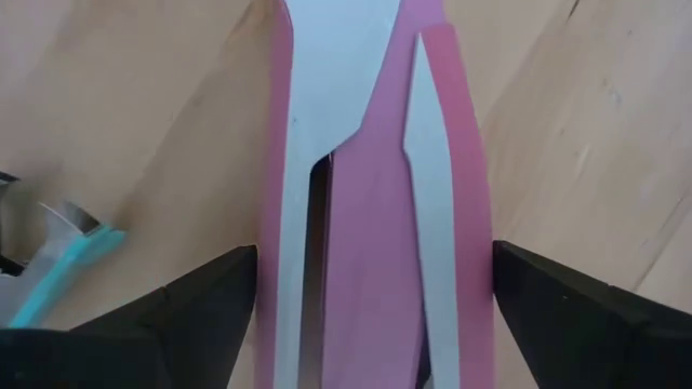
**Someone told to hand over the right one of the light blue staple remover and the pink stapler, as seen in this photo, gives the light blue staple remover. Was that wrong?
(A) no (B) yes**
B

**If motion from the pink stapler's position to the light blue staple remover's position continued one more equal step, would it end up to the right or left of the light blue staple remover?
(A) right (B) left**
B

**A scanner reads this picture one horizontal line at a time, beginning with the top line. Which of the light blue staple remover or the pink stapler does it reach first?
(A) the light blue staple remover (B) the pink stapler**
B

